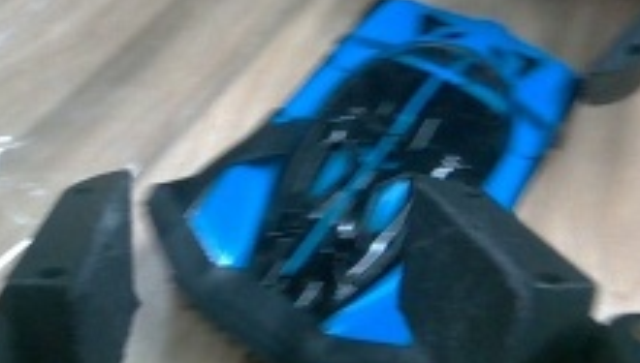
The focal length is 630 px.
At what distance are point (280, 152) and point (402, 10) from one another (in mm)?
75

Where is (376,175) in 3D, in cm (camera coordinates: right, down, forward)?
(1.3, -0.1, 15.5)

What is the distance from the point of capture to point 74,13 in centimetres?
21.5

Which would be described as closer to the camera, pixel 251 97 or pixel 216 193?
pixel 216 193

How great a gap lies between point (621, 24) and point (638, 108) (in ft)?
0.15

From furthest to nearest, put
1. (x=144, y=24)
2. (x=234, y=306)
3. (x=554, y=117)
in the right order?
(x=144, y=24) > (x=554, y=117) > (x=234, y=306)

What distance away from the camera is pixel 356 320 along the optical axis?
0.12m

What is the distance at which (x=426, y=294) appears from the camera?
96 mm

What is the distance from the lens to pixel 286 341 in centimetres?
12.7

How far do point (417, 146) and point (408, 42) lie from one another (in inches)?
1.56

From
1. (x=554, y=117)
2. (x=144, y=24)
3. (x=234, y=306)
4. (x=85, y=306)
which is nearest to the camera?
(x=85, y=306)

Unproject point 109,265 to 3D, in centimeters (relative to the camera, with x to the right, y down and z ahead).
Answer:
(-2.8, 1.1, 8.0)

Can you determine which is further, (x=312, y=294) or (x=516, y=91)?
(x=516, y=91)

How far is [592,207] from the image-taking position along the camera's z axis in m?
0.19

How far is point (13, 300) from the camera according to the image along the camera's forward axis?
0.07m

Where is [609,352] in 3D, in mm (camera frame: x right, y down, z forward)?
(30, 18, 71)

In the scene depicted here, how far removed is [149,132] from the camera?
18.4 cm

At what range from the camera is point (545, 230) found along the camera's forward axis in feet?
0.61

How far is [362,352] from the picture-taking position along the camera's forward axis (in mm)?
113

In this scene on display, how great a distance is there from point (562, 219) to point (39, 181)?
147mm

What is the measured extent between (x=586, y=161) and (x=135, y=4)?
158 mm

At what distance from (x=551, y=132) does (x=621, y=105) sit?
0.06 metres

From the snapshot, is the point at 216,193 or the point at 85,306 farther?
the point at 216,193
